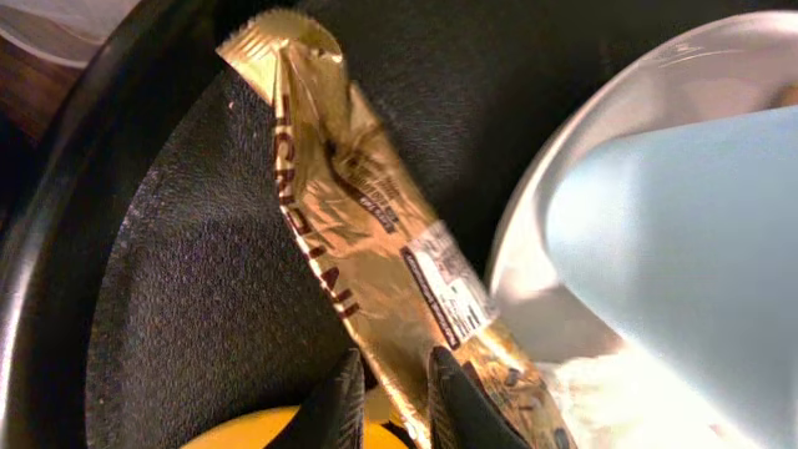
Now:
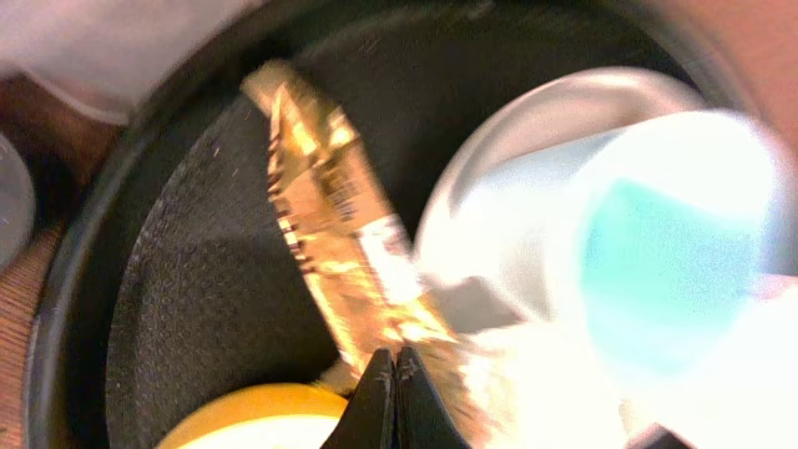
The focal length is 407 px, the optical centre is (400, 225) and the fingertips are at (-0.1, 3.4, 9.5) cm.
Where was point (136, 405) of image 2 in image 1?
[124, 427]
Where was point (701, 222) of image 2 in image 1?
out of view
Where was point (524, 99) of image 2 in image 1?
[652, 54]
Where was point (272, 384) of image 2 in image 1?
[290, 408]
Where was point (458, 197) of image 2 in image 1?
[547, 194]
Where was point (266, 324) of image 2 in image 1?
[287, 335]
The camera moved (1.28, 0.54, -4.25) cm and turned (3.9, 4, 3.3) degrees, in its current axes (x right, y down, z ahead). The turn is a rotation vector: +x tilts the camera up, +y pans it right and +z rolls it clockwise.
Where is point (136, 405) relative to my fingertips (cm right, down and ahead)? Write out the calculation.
In image 1: (124, 427)
Lens distortion: small
With the camera's turn undone = (124, 427) rotated by (-3.9, -4, -3.3) degrees = (82, 493)
Parallax in y = 493 - 405 = 88 px
Pixels from centre = 493 - 225 = 268 px
Depth = (focal length · move down - pixels from centre · move ahead) / parallax = (407 · 0.54 - 268 · (-4.25)) / 88 = (219.78 - (-1139)) / 88 = 1358.78 / 88 = 15.4 cm
Right of the camera ≈ -10.1 cm
Down from the camera ≈ 7.0 cm
Offset = (right, down, depth) - fingertips = (-10.1, 7.0, 15.4) - (-0.1, 3.4, 9.5) = (-10.0, 3.6, 5.9) cm
Between the fingers? no
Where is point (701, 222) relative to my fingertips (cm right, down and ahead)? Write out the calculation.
In image 1: out of view, so can't triangulate
Depth ≈ 12.2 cm
Right of the camera = (x - centre x) · depth / focal length = (701 - 400) · 12.2 / 407 = 9.0 cm
Down from the camera = (y - centre y) · depth / focal length = (222 - 225) · 12.2 / 407 = -0.1 cm
Offset = (right, down, depth) - fingertips = (9.0, -0.1, 12.2) - (-0.1, 3.4, 9.5) = (9.1, -3.5, 2.7) cm
Between the fingers? no
